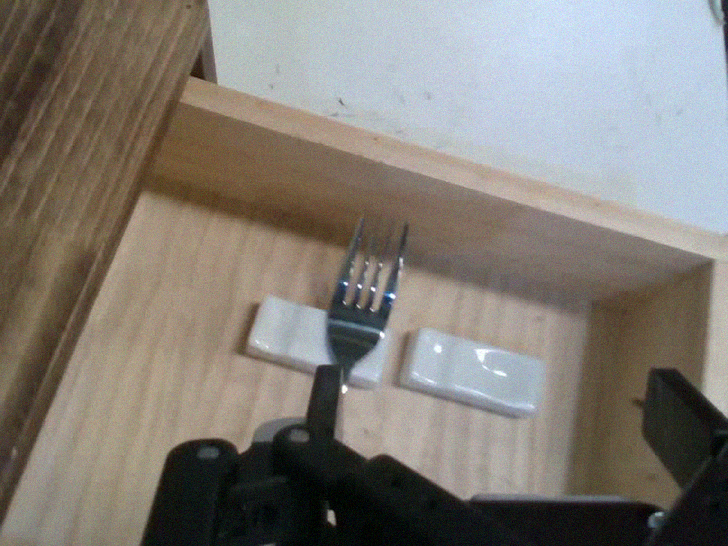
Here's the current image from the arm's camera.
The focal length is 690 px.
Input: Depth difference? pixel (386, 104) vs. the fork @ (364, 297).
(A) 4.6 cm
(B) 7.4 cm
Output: B
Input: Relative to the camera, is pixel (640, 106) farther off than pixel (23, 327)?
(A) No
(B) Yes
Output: B
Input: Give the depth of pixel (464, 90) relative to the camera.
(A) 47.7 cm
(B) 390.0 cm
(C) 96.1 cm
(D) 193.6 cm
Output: A
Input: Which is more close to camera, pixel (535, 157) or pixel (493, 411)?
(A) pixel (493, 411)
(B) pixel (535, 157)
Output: A
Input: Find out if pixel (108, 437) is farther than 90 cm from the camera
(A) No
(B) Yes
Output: A
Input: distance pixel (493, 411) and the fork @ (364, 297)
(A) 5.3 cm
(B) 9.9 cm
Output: B
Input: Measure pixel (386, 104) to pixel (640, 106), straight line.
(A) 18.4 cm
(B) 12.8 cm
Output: A
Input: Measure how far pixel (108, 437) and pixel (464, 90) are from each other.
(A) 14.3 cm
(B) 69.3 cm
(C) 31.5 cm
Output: C
